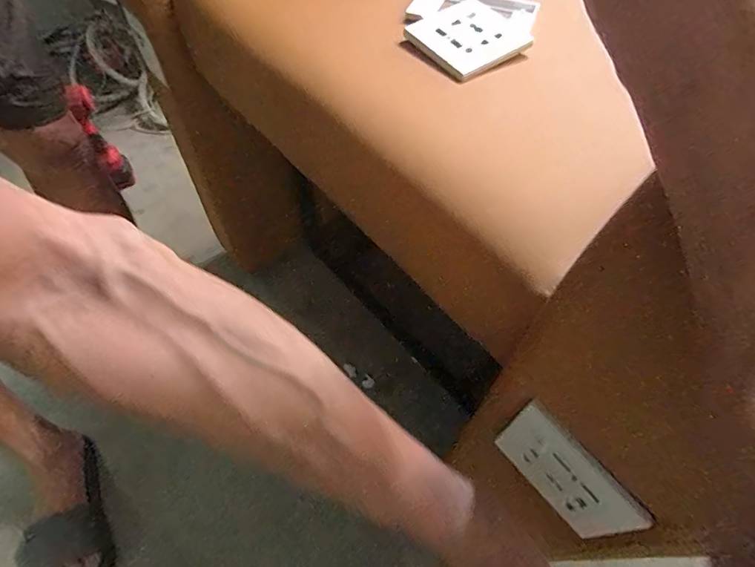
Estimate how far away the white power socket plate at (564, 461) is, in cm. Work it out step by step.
Endpoints: (524, 407), (646, 529)
True span ≈ 11.5 cm
Span in pixels = √((646 − 524)² + (529 − 407)²) = 173 px
Focal length ≈ 430 px
Depth = focal length × true span ÷ span in pixels = 430 × 11.5 ÷ 173 = 28.6 cm
